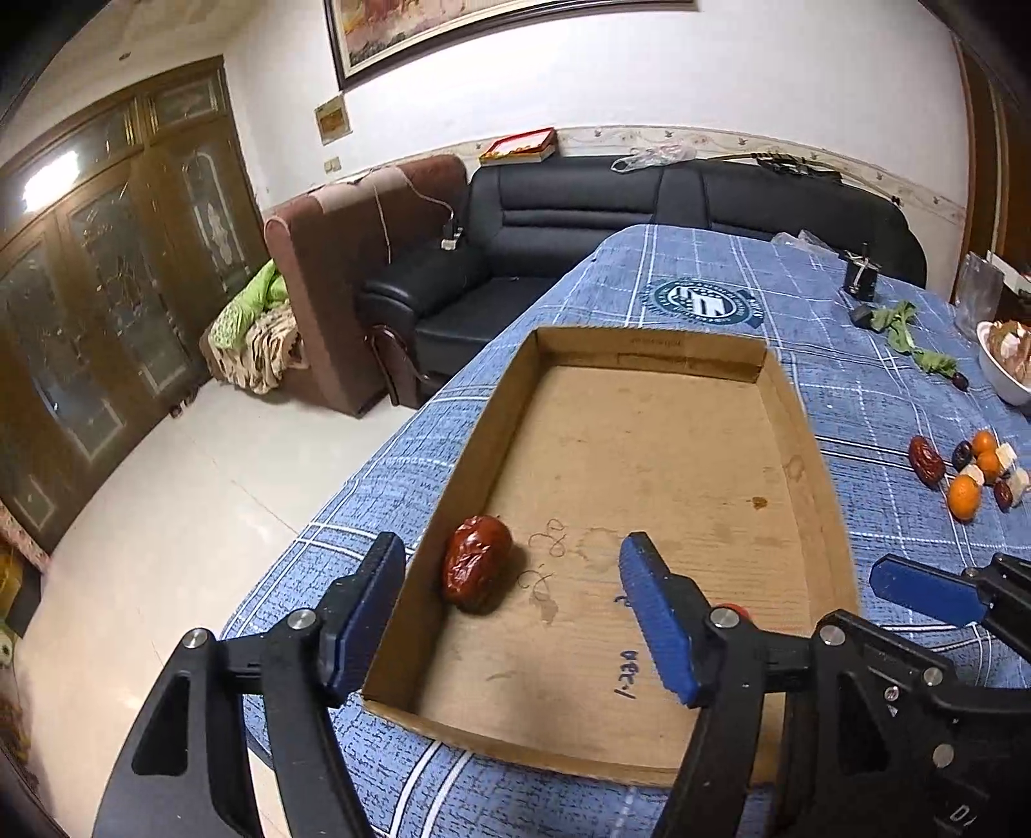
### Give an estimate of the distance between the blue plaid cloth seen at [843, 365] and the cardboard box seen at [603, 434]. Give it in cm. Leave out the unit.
28.3

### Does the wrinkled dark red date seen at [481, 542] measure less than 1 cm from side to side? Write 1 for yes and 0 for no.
0

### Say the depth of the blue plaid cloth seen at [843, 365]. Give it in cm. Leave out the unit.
29.5

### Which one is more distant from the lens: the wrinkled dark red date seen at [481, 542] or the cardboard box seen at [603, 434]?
cardboard box

